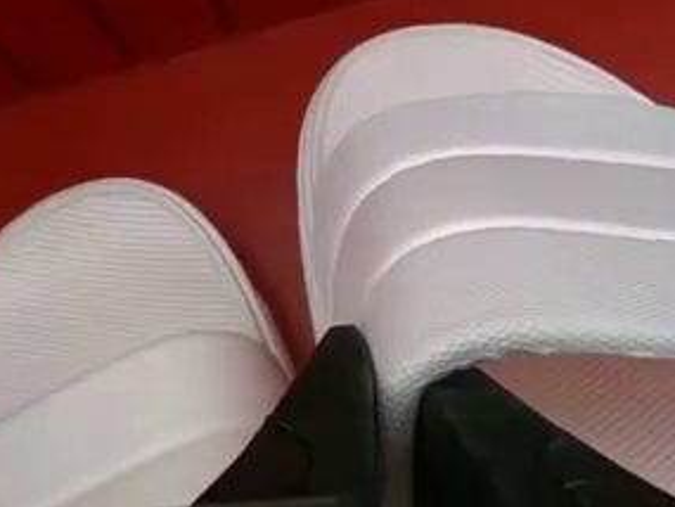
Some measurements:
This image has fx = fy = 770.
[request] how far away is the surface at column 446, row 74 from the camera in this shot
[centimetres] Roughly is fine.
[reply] 16 centimetres.
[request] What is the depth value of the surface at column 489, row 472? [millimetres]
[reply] The camera is 68 millimetres from the surface at column 489, row 472.
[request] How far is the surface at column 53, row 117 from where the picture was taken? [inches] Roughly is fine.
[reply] I'd say 9 inches.
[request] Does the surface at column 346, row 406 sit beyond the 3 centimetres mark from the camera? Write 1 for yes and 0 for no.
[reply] 1
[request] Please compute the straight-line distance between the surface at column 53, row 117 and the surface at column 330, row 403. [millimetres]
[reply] About 176 millimetres apart.
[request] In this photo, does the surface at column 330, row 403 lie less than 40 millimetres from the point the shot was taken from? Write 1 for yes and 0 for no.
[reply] 0
